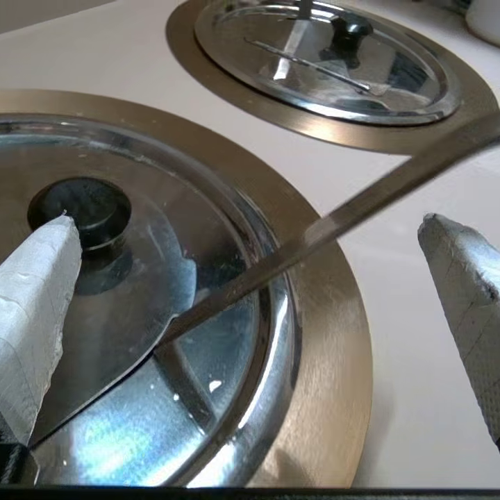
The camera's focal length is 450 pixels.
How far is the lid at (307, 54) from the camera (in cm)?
40.2
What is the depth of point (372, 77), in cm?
39.6
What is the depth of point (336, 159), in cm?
30.5
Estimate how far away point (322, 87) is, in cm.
36.7
